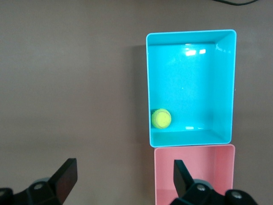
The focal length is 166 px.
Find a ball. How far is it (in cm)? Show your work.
Location: (161, 119)
Endpoints: (161, 108), (161, 128)
Apparent size = 128 − 108 = 20 px
Real size ≈ 6.4 cm
Depth = focal length × real size ÷ apparent size = 166 × 6.4 ÷ 20 = 53.1 cm
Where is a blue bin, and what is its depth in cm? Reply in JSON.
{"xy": [192, 77], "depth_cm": 55.8}
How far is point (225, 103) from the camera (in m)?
0.500
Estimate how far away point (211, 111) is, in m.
0.576
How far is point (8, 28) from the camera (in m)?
0.532
